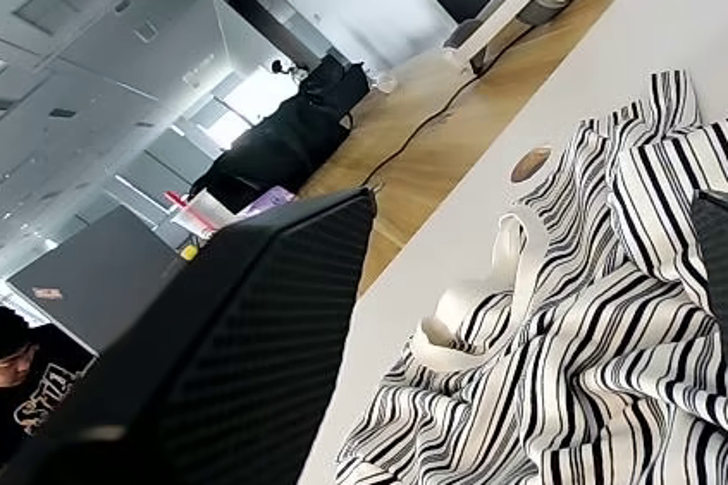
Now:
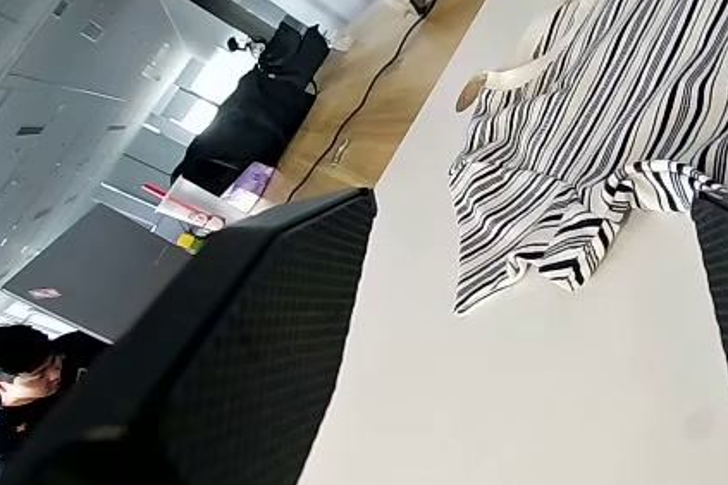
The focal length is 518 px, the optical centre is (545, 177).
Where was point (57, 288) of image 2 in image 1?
[60, 289]
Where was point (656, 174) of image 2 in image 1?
out of view
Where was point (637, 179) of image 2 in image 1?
out of view
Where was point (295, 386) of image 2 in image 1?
on the gripper
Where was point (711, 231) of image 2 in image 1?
on the gripper
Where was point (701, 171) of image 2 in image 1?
out of view
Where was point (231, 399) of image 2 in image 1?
on the gripper
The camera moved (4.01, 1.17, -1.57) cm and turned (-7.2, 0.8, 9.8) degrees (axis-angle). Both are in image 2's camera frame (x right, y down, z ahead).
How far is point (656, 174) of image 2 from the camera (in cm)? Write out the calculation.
Match in image 1: out of view, so can't triangulate
Depth ~ 20.6 cm
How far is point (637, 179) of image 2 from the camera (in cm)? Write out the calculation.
Match in image 1: out of view, so can't triangulate
Depth ~ 21.8 cm
